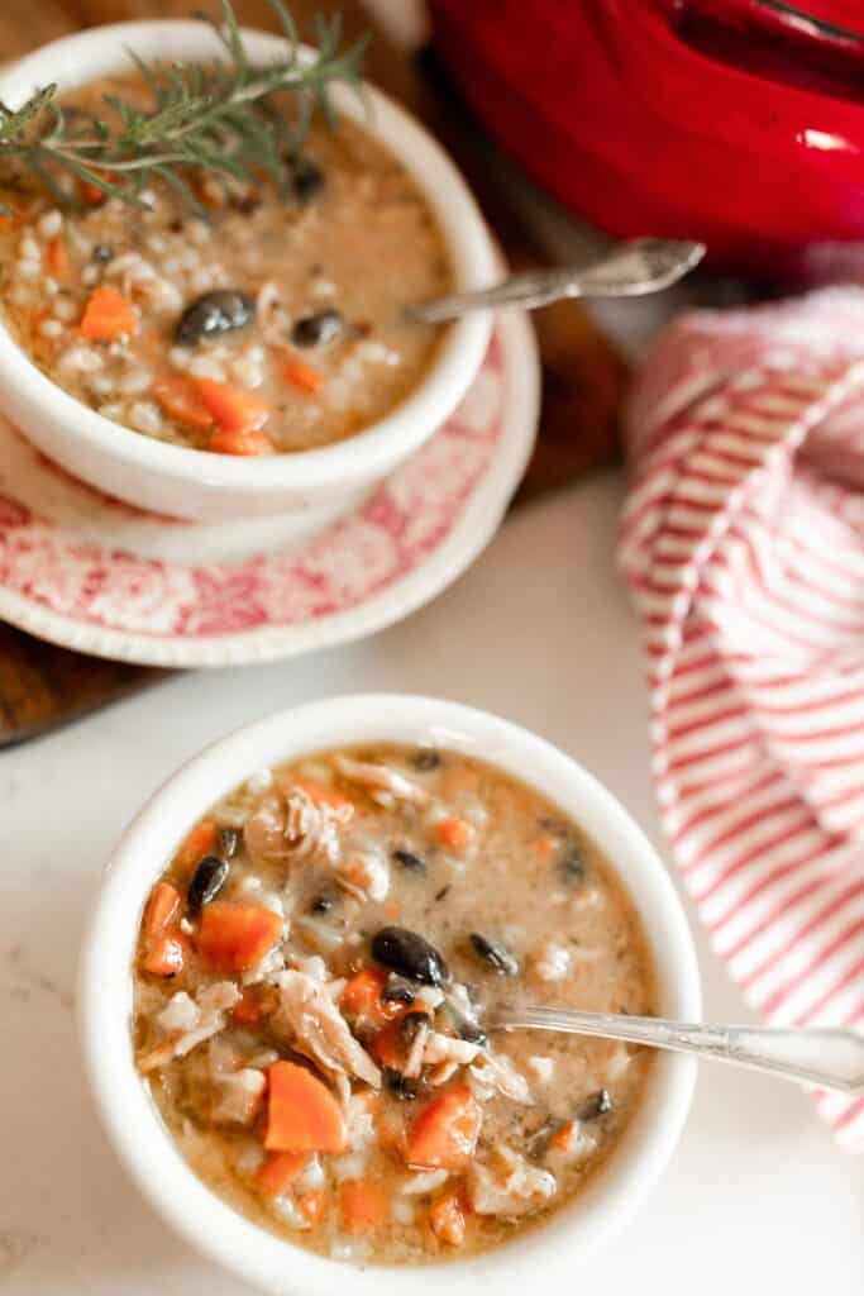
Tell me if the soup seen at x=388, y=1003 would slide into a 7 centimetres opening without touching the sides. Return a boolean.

false

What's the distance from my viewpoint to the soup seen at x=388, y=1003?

48.7 centimetres

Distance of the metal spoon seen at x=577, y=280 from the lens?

55.9 centimetres

